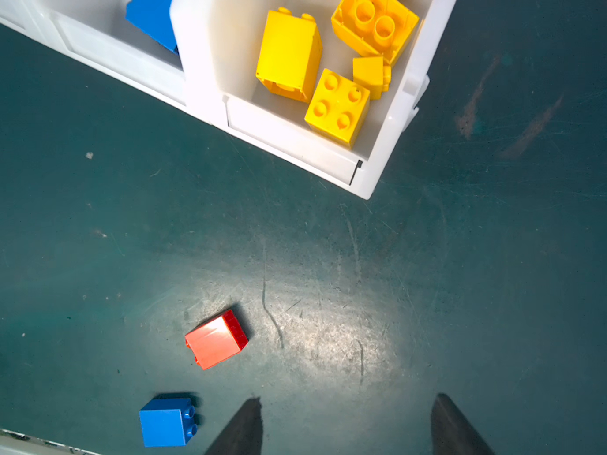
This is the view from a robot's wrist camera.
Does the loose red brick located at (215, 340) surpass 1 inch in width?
Yes.
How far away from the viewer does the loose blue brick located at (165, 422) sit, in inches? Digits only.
10.0
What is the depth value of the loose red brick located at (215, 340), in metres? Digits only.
0.243
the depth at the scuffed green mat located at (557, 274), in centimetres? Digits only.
23.1
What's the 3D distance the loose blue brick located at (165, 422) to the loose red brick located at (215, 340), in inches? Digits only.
3.3
